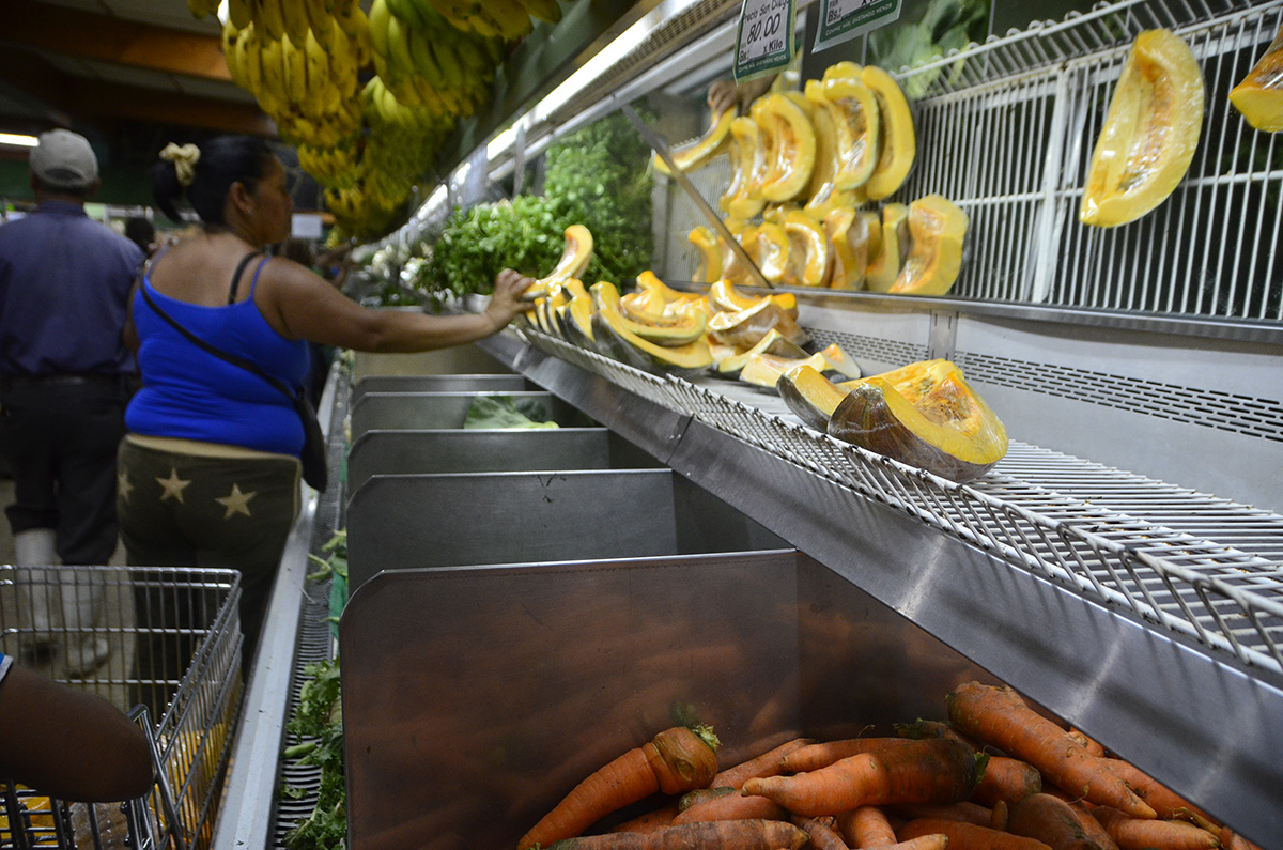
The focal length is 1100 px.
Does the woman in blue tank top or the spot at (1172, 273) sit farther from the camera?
the woman in blue tank top

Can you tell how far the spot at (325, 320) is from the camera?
7 ft

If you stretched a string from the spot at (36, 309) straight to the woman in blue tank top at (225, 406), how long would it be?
4 ft

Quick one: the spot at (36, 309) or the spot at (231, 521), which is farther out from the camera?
the spot at (36, 309)

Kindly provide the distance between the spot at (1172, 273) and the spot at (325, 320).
5 ft

